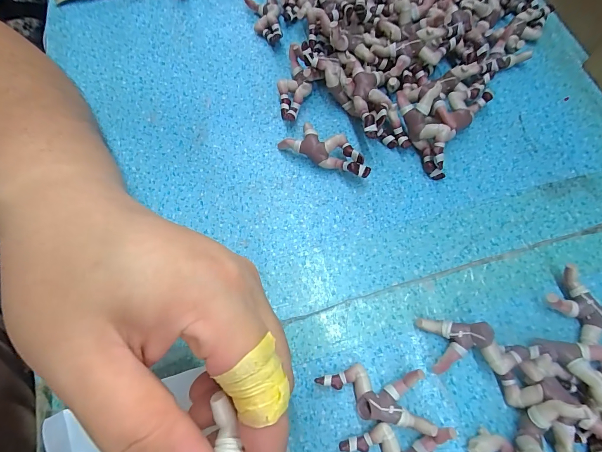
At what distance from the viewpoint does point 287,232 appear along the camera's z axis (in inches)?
8.25

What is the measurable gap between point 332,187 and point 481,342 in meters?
0.125

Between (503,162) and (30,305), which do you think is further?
(503,162)

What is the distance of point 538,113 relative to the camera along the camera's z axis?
23.2cm

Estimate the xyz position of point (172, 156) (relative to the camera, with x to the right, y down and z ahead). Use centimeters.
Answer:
(-9.4, -5.1, 23.6)

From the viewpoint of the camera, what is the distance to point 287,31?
277mm

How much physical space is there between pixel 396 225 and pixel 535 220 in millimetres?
87

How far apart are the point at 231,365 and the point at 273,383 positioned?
15 mm

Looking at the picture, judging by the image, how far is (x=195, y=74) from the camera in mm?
266

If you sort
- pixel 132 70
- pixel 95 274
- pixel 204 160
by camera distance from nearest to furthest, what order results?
pixel 95 274, pixel 204 160, pixel 132 70

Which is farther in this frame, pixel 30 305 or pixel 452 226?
pixel 452 226

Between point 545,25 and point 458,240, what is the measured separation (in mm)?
198

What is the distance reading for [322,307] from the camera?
0.626 ft

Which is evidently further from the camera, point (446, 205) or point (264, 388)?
point (446, 205)

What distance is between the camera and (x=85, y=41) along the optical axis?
286 millimetres

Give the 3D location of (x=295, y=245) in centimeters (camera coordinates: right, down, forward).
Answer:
(-0.4, 1.2, 20.6)

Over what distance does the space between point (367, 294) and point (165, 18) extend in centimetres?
29.8

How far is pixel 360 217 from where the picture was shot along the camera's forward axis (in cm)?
21.1

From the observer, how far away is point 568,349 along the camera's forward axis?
0.164m

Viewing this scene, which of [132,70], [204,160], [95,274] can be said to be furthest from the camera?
[132,70]

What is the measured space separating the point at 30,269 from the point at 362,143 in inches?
7.78

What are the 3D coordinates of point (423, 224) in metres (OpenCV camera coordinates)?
(0.079, -0.001, 0.207)

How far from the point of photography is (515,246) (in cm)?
19.9
